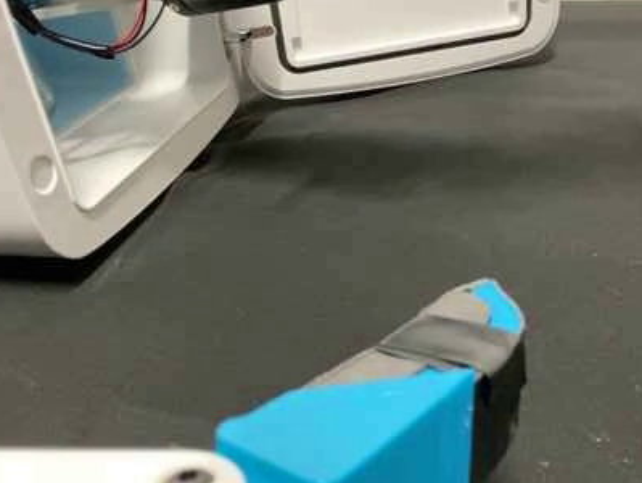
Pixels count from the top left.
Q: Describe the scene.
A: A white, box-like object stands open at the upper left, with its door swung out over a dark surface. A bright blue gripper finger wrapped in grey and black material reaches in from the bottom. Some thin cables hang near the top left corner.
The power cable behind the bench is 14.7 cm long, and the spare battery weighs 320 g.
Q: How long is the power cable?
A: The power cable is 14.7 cm long.
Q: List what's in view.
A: There is a white open box with a door, some wires, a blue gripper finger with grey and black wrapping, and a dark surface.
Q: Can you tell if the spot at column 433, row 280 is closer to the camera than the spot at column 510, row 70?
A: Yes.
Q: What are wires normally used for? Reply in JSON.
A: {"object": "wires", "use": "carrying electricity or signals"}
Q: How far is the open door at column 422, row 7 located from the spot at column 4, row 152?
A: 34.7 cm.
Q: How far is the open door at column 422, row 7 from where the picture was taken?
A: 56.0 cm.
